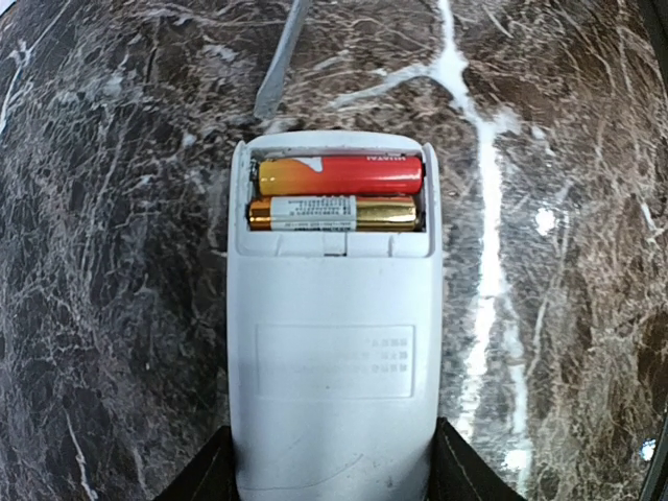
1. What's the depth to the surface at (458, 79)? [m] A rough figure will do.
0.11 meters.
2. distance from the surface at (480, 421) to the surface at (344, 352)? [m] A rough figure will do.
0.06 meters.
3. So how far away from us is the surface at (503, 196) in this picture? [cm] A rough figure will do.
10 centimeters.
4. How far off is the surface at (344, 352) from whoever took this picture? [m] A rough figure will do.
0.08 meters.
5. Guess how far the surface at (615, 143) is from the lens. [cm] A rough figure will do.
10 centimeters.
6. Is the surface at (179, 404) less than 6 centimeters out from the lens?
No.
